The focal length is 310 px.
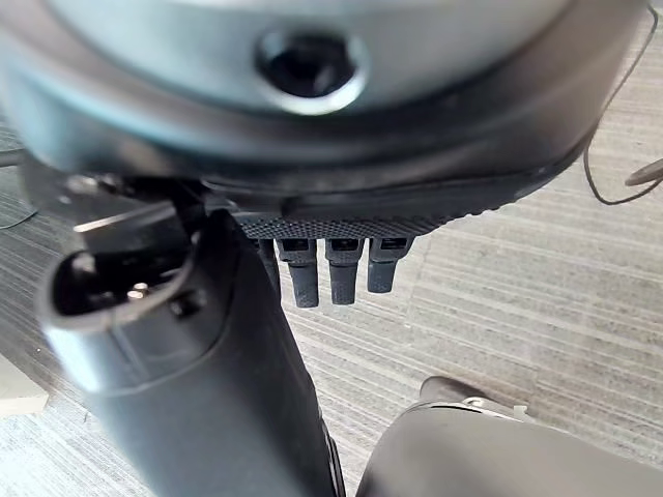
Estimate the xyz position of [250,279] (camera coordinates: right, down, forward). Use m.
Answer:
(-0.016, 0.004, 0.063)

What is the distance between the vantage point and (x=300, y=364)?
0.080m

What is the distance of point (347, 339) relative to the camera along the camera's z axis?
25.08 inches

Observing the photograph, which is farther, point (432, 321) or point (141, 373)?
point (432, 321)

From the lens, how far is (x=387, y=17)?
41 millimetres

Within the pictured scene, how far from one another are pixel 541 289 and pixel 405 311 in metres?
0.233

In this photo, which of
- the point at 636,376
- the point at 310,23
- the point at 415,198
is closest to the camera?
the point at 310,23

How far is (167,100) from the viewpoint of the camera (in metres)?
0.044

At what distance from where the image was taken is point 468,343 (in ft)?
1.852

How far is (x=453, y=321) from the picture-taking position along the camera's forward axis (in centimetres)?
57.5

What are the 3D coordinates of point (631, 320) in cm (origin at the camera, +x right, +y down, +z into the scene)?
(48.1, 9.6, 49.7)

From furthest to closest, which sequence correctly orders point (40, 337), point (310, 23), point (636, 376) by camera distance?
point (40, 337)
point (636, 376)
point (310, 23)

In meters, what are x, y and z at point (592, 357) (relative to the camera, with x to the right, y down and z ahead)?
(0.425, 0.159, 0.508)

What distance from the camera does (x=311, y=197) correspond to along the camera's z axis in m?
0.063

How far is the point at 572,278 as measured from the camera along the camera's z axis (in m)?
0.529

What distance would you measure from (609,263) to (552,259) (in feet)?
0.269

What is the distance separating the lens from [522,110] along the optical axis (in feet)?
0.173

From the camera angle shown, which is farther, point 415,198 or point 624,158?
point 624,158

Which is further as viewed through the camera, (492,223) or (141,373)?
(492,223)

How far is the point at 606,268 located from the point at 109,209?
67.7cm

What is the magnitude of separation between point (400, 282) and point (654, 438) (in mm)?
453

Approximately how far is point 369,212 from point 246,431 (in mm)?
52

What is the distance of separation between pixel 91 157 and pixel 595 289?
0.671m
